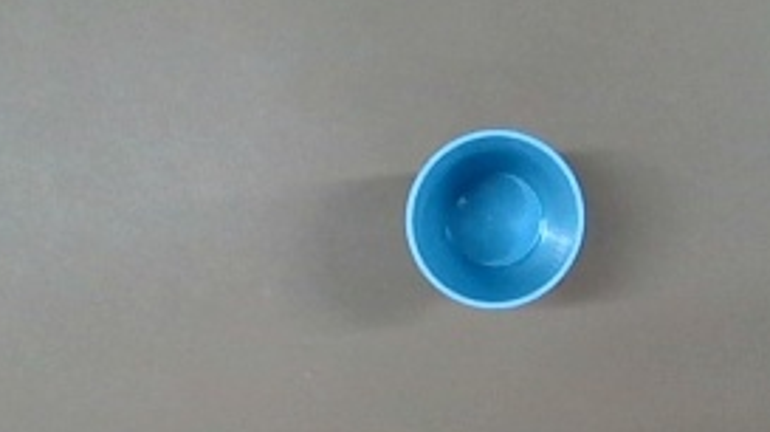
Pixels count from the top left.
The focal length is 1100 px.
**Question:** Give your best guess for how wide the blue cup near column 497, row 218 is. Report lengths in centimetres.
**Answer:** 9.2 centimetres wide.

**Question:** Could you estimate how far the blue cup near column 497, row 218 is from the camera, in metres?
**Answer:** It's about 0.611 metres away.

